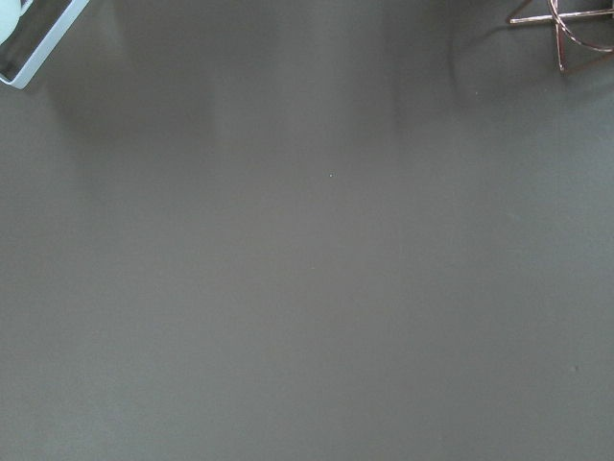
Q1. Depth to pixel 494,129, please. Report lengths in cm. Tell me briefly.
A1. 35.0 cm, roughly.

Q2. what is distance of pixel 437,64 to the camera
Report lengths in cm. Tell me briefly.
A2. Maybe 34.4 cm.

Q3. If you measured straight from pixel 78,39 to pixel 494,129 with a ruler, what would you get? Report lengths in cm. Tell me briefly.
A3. I'd say 32.4 cm.

